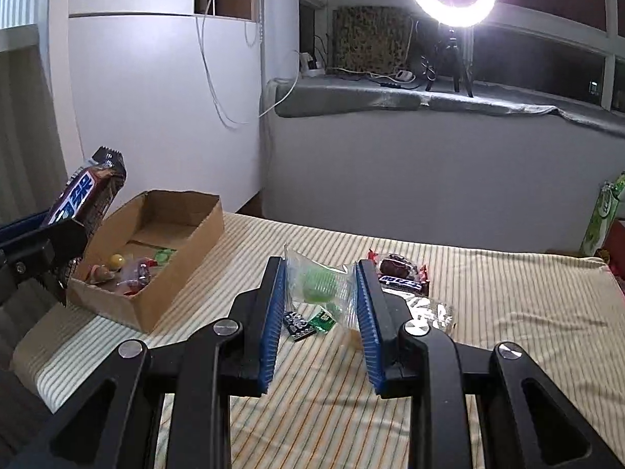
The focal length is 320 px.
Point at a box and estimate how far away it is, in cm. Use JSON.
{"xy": [185, 222], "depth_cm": 51.0}
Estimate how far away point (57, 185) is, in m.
0.360
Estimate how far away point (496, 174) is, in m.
0.776
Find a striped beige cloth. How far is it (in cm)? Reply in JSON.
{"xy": [319, 449], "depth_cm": 19.1}
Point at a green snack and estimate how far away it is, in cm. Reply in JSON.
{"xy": [319, 289], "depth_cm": 11.0}
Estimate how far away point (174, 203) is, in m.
0.506
